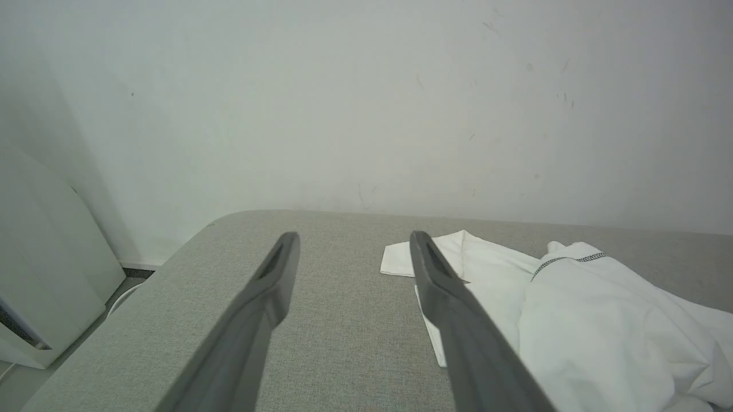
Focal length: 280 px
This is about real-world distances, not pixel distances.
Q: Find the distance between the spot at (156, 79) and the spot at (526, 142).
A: 31.0 inches.
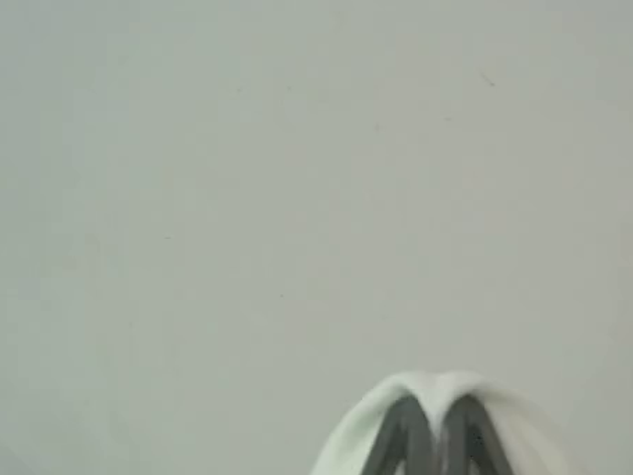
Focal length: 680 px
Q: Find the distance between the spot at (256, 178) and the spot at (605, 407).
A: 10.2 inches.
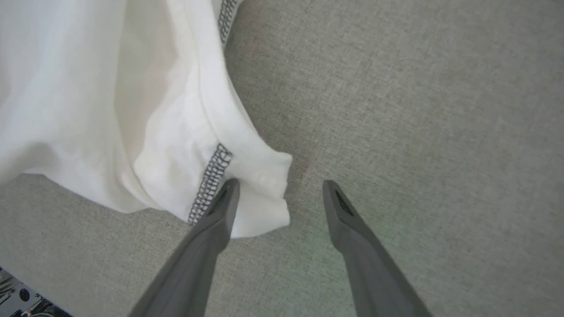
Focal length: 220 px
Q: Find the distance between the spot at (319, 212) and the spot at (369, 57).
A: 3.6 inches.
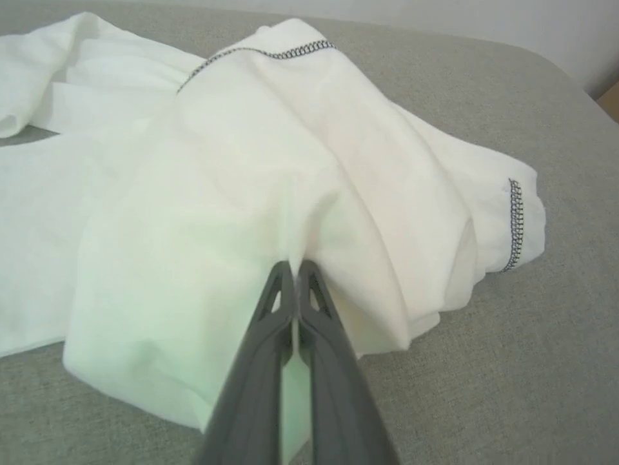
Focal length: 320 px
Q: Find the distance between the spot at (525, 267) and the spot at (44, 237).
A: 10.8 inches.
